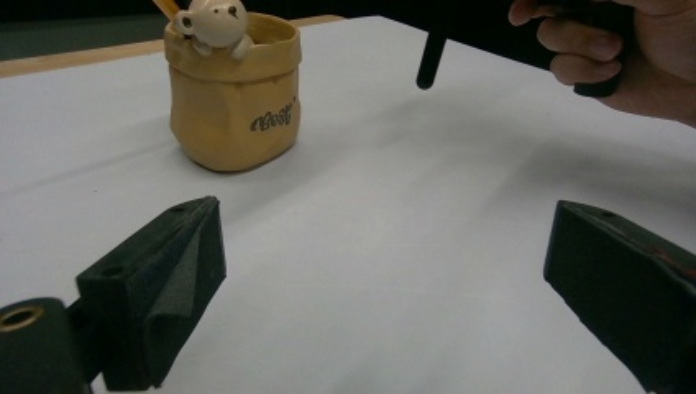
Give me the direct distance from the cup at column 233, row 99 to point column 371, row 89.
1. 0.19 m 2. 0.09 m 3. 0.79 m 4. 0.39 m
1. 0.19 m

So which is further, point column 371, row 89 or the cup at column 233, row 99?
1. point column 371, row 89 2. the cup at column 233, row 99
1. point column 371, row 89

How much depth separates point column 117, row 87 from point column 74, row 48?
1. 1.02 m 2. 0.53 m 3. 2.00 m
1. 1.02 m

